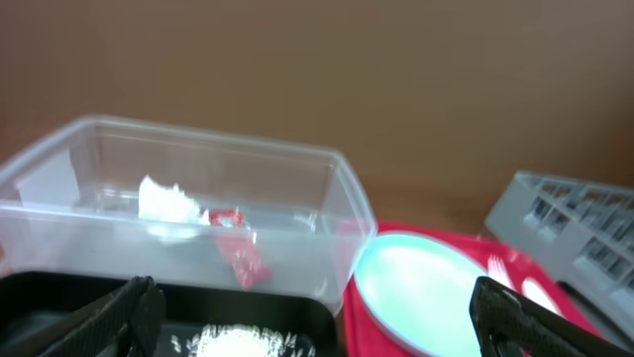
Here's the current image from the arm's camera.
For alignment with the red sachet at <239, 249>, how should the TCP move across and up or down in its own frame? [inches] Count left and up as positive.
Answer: (+2.5, -3.7)
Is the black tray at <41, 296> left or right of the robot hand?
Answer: left
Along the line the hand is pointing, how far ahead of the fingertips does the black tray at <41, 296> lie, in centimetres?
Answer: 11.7
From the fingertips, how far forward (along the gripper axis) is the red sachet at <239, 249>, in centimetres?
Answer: 14.0
